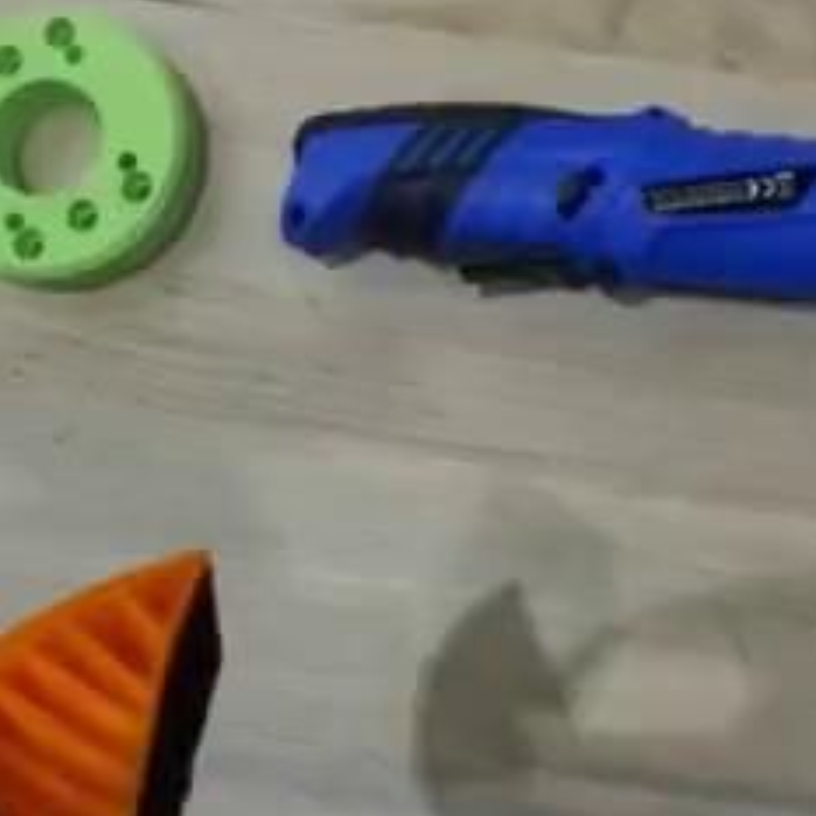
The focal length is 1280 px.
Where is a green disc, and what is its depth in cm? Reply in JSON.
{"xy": [68, 236], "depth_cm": 39.9}
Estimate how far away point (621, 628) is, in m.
0.394
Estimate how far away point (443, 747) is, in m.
0.396
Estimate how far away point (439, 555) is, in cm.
40.1
